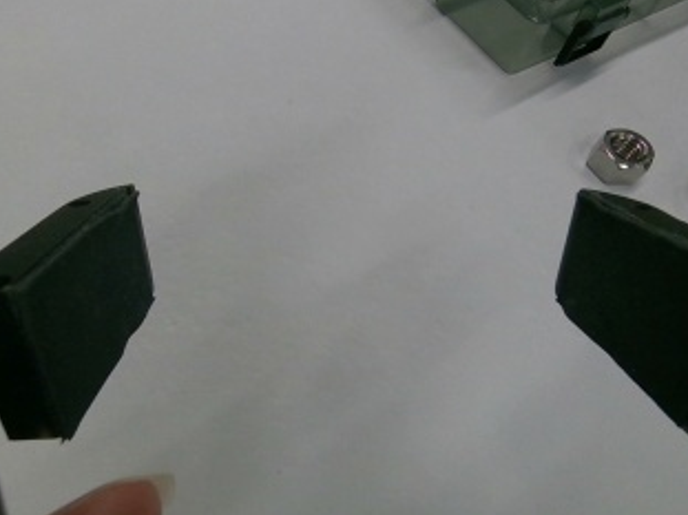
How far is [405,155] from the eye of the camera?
20.5cm

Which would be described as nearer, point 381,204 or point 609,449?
point 609,449

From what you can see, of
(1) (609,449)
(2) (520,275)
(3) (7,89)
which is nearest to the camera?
(1) (609,449)

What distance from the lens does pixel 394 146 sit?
207mm

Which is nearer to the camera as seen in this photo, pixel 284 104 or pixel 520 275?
pixel 520 275

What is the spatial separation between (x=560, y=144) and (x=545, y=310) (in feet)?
0.269

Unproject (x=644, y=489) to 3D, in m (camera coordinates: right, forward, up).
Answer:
(0.093, 0.151, -0.072)

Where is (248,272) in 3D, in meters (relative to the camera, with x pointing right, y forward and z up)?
(-0.035, 0.173, -0.006)

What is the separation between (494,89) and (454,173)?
56 mm

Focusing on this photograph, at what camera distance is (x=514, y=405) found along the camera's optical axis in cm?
15.9

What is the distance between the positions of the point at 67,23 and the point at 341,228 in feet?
0.571

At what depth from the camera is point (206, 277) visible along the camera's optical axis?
0.171 metres

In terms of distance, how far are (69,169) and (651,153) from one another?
23.7 centimetres

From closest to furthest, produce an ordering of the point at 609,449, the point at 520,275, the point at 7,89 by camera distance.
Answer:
the point at 609,449
the point at 520,275
the point at 7,89

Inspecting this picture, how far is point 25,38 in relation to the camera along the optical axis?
22.0cm

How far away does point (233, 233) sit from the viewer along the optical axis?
0.180 metres

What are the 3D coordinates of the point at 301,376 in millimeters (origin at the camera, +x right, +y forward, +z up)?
(-14, 157, -39)

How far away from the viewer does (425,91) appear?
0.735 feet

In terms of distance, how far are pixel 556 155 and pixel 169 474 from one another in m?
0.194

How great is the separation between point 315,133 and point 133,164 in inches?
2.99

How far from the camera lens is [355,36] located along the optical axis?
0.238 m

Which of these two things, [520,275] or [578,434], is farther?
[520,275]

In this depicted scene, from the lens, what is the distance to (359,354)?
0.163 metres
